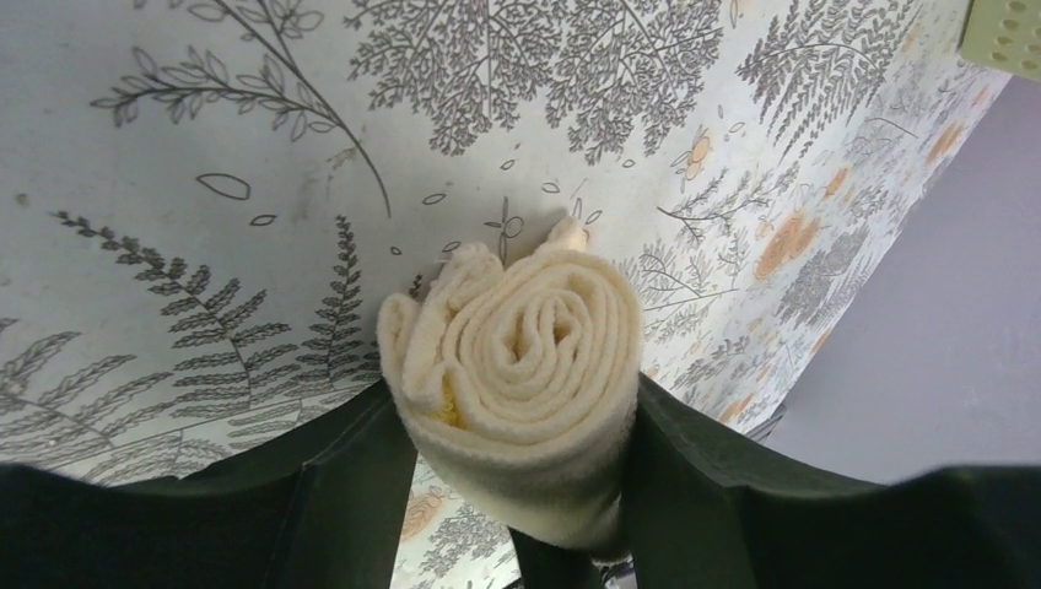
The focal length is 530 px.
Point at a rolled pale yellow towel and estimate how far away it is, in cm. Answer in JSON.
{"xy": [527, 381], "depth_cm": 11.1}
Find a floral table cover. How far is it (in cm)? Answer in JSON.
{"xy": [246, 147], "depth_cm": 8.7}
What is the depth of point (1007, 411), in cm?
57.4
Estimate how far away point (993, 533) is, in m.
0.032
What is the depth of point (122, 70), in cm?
7.2
